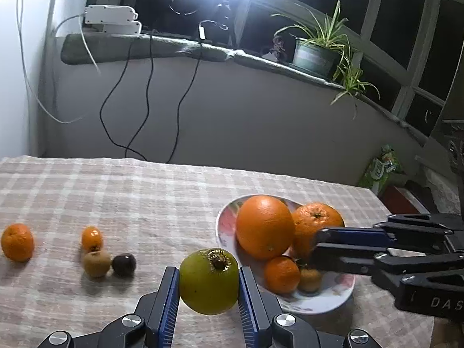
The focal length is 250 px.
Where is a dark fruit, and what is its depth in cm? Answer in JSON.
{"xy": [123, 264], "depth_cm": 22.1}
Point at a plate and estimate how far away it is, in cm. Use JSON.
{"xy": [329, 301], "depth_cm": 21.9}
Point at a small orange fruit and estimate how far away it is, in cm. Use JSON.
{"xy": [92, 238], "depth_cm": 23.1}
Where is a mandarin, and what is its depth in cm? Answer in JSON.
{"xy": [17, 242], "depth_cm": 18.8}
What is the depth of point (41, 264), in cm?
20.5
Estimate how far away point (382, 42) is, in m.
1.165
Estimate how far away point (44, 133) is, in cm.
55.1
